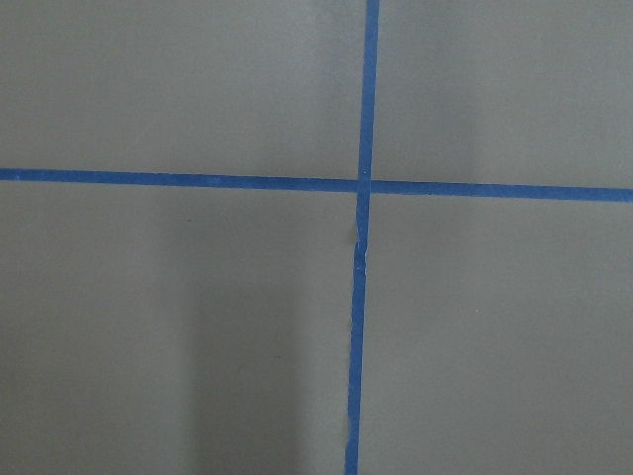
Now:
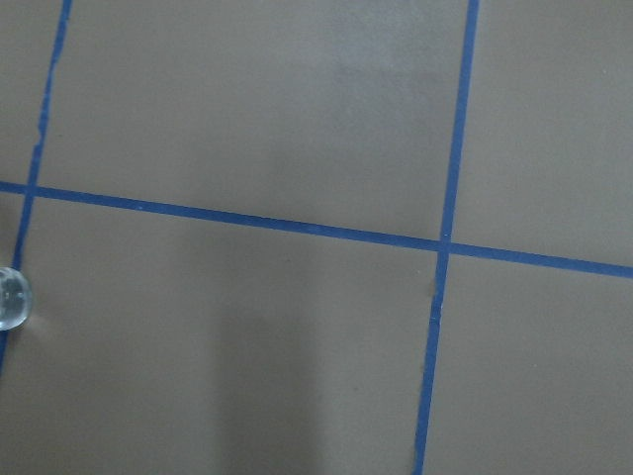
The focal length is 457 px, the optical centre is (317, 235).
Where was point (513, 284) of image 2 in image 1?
[445, 221]
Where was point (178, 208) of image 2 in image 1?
[60, 172]
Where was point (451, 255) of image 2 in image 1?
[372, 194]
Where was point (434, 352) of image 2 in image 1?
[362, 306]
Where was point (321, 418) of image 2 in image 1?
[243, 390]
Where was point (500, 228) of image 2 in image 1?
[426, 158]
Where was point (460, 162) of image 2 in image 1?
[374, 87]
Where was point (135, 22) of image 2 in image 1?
out of view
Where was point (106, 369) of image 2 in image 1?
[3, 360]
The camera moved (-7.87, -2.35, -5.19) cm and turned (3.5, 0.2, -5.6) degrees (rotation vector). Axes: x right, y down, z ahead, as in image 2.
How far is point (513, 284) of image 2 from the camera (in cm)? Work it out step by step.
Match in image 1: (445, 221)
Lens distortion: small
With the camera's turn undone = (445, 221) rotated by (-3.5, -0.2, 5.6) degrees = (443, 261)
Disparity in x = 443 - 513 = -70 px
Pixels from centre = 443 - 317 = 126 px
Depth = (focal length * move right - pixels from centre * move ahead) / disparity = (457 * (-7.87) - 126 * (-5.19)) / (-70) = (-3596.59 - (-653.94)) / (-70) = -2942.65 / (-70) = 42.0 cm
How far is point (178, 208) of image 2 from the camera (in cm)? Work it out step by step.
Match in image 1: (60, 172)
Lens distortion: small
With the camera's turn undone = (60, 172) rotated by (-3.5, -0.2, 5.6) degrees = (66, 175)
Disparity in x = 66 - 178 = -112 px
Pixels from centre = 66 - 317 = -251 px
Depth = (focal length * move right - pixels from centre * move ahead) / disparity = (457 * (-7.87) - (-251) * (-5.19)) / (-112) = (-3596.59 - 1302.69) / (-112) = -4899.28 / (-112) = 43.7 cm
